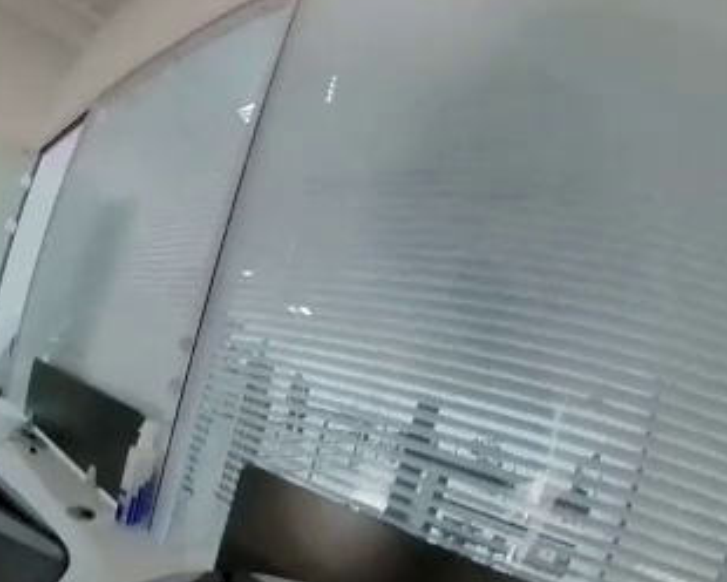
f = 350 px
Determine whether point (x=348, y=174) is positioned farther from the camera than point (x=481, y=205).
yes
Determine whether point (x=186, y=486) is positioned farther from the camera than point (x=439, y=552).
yes
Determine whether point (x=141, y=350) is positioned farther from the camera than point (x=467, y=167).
yes
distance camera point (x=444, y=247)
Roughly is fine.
about 58 centimeters
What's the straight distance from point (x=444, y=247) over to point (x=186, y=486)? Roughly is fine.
about 64 centimeters
